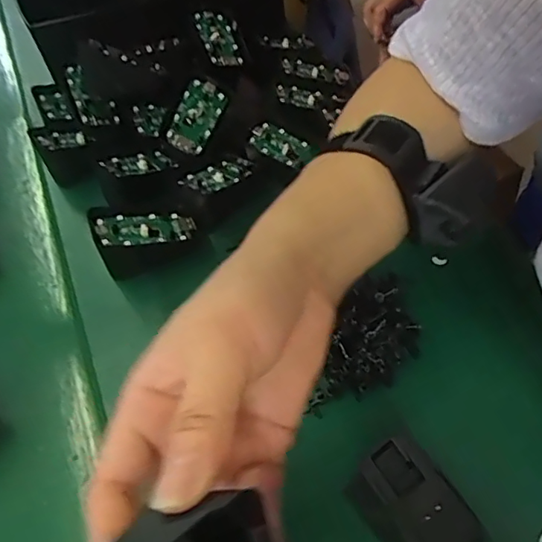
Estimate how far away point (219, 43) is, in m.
0.493
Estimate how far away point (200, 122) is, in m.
0.446
